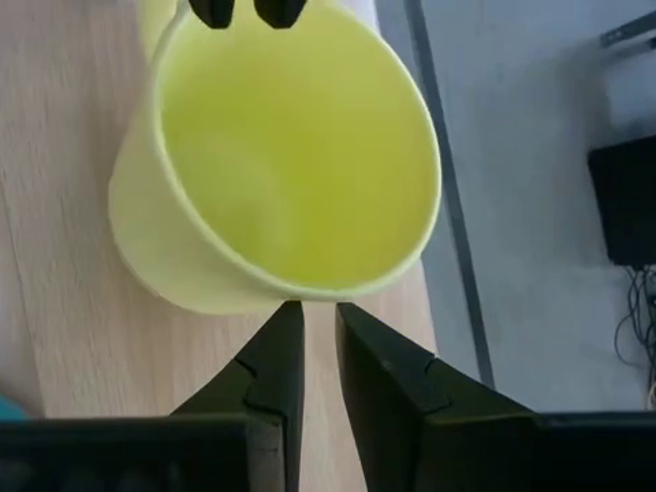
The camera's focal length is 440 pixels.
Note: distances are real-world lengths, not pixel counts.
- the spot at pixel (567,181) to the spot at pixel (588,473) dist: 96 in
- the yellow mug seen at (290,151) to the spot at pixel (133,291) dist: 3 in
- the spot at pixel (632,343) to the spot at pixel (556,274) dist: 28 in
